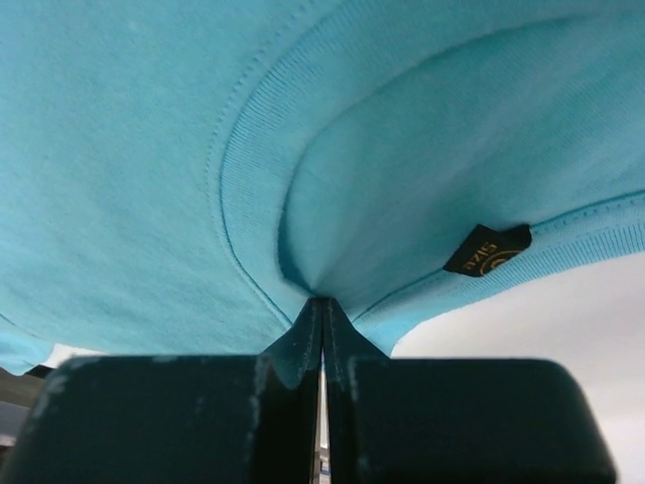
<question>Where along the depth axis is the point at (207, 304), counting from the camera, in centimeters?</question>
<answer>Roughly 15.8cm</answer>
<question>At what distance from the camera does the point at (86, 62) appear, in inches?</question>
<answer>Roughly 3.3in</answer>
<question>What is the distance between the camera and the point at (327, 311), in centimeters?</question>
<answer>Roughly 12.4cm</answer>
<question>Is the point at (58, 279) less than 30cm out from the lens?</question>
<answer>Yes</answer>
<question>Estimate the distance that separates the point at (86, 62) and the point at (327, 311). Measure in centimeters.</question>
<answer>Roughly 8.9cm</answer>
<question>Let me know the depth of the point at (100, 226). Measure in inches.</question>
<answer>Roughly 5.1in</answer>
